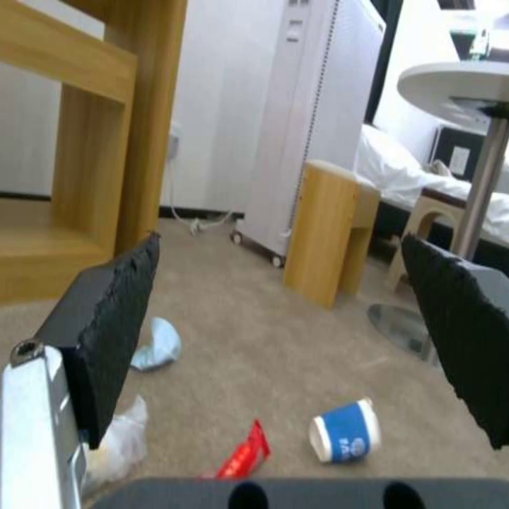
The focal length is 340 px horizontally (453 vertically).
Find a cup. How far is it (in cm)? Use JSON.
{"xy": [344, 433], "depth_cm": 65.1}
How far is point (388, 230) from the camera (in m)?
2.676
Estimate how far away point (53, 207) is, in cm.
110.1
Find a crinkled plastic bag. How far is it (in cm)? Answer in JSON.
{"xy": [123, 447], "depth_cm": 48.5}
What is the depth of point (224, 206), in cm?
218.7
